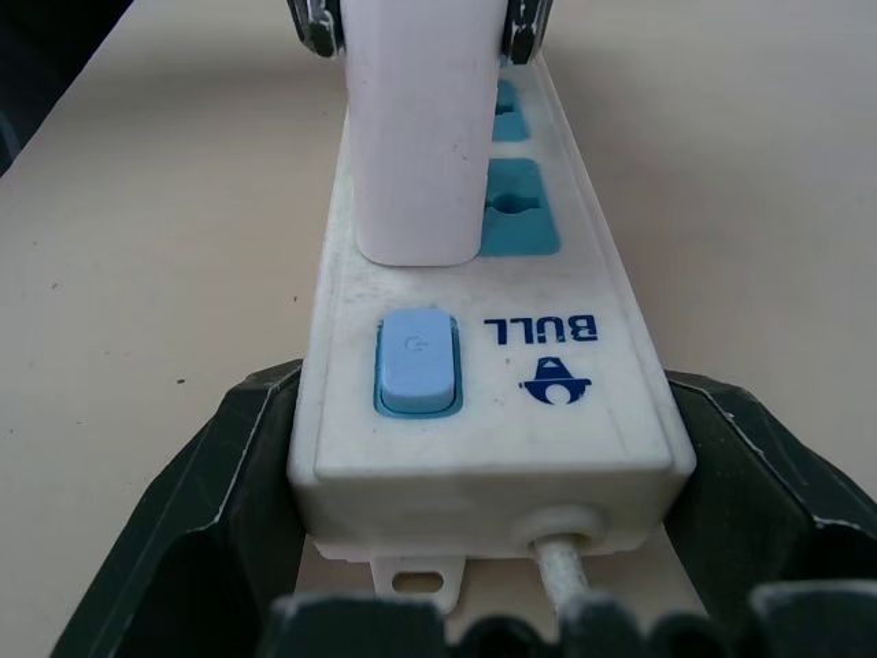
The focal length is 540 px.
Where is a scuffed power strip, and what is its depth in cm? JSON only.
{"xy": [488, 414], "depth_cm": 7.4}
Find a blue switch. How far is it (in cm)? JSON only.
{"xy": [415, 343], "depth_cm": 8.0}
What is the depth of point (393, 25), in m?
0.07
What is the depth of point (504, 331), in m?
0.09
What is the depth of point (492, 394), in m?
0.08
